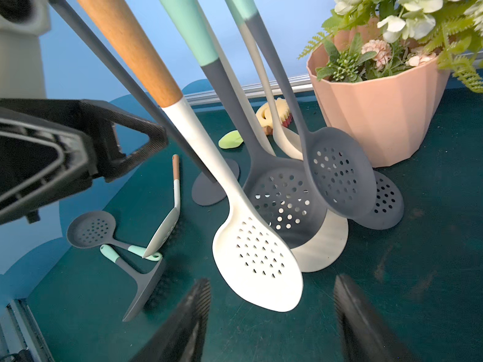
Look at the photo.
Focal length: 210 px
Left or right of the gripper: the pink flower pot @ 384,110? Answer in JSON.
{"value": "right"}
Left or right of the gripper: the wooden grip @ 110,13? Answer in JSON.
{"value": "left"}
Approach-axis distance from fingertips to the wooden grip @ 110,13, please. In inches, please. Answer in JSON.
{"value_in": 2.5}
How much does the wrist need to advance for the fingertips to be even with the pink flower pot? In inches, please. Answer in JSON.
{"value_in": 8.6}
